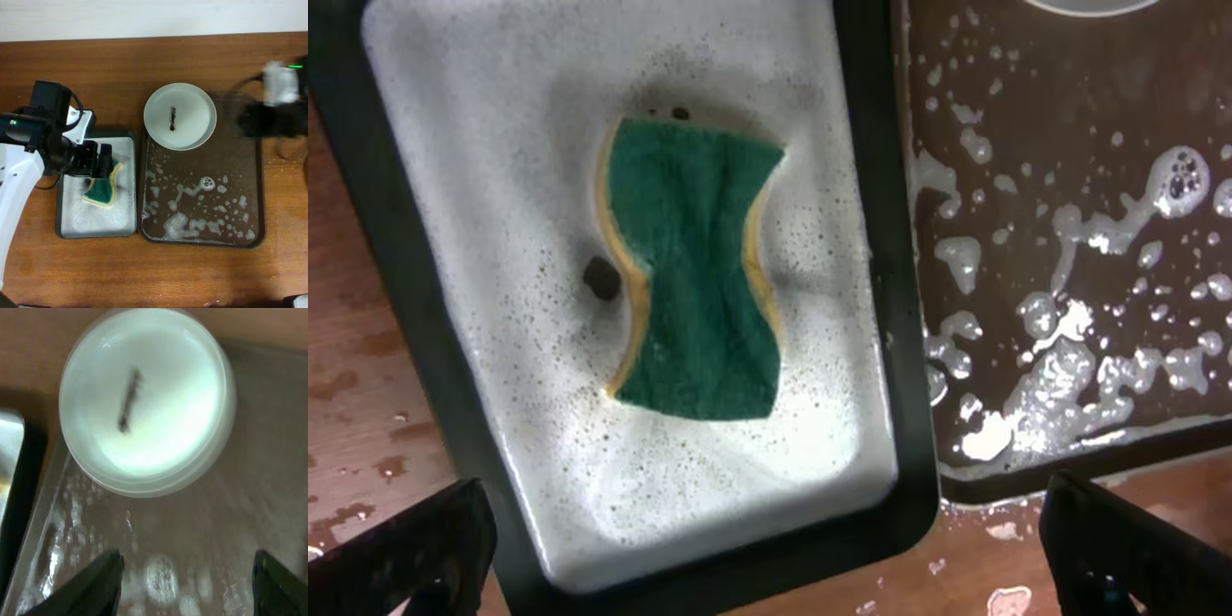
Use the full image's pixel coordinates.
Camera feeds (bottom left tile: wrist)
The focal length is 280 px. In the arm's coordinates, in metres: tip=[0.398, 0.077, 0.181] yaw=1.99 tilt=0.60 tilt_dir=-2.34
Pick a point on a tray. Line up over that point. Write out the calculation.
Tray: at (289, 454)
Where the gripper would land: (232, 518)
Offset right in the image ≈ 0.056 m
Offset up in the image ≈ 0.062 m
Image right, in the arm's axes = (cos(yaw), sin(yaw)) = (cos(1.99), sin(1.99)) = (-0.407, 0.913)
Image up, in the arm's axes = (-sin(yaw), cos(yaw)) = (-0.913, -0.407)
Move = offset right × image right + offset up × image up = 0.056 × (-0.407, 0.913) + 0.062 × (-0.913, -0.407) = (-0.079, 0.026) m
Target = tip + move = (0.398, 0.077) + (-0.079, 0.026) = (0.319, 0.103) m
Length of the move = √((-0.079)² + 0.026²) = 0.083 m
Lined up before moving (within 0.02 m)? 0.083 ≥ 0.02, so no
